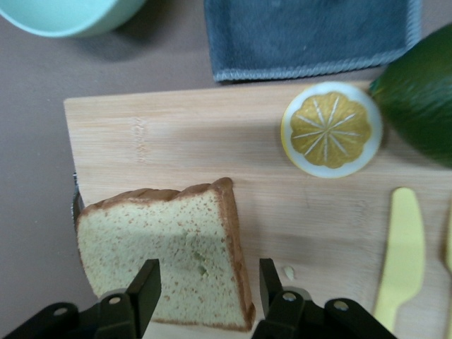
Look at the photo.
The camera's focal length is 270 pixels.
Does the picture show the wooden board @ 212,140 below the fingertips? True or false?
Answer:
False.
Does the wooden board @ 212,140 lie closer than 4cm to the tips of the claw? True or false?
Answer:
False.
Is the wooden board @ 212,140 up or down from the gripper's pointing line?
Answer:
Up.
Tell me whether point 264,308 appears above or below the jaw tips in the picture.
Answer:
Below.
